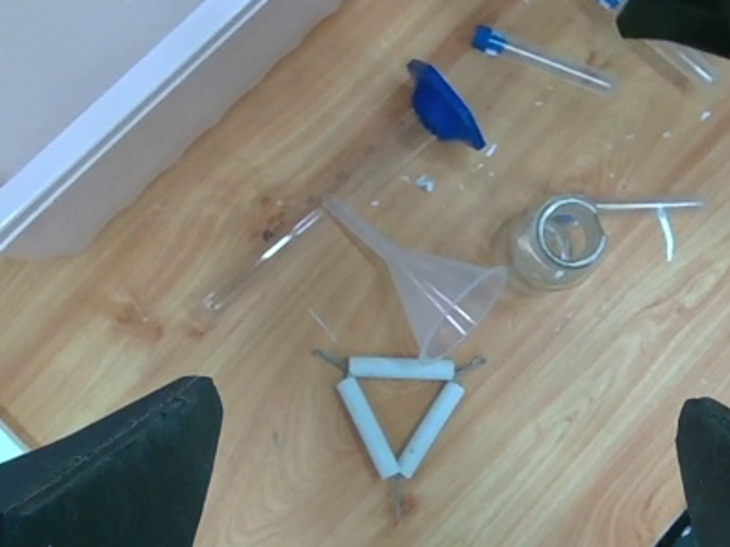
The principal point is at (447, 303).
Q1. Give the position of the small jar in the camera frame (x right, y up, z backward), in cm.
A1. 5.3, 3.0, -38.9

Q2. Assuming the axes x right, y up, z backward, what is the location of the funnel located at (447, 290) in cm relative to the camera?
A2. 0.0, 0.7, -41.8

